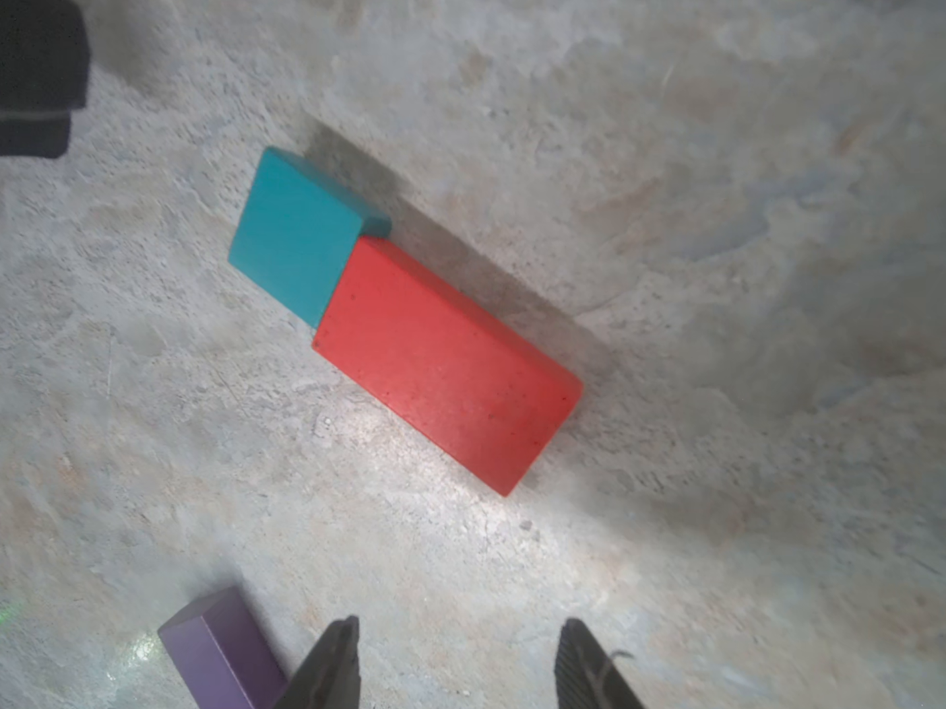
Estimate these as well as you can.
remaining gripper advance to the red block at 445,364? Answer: The red block at 445,364 is 3.4 centimeters ahead.
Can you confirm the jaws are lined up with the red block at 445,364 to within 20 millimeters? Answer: No.
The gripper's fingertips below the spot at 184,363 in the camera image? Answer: Yes.
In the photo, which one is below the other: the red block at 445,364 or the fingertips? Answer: In the photo, the fingertips are below the red block at 445,364.
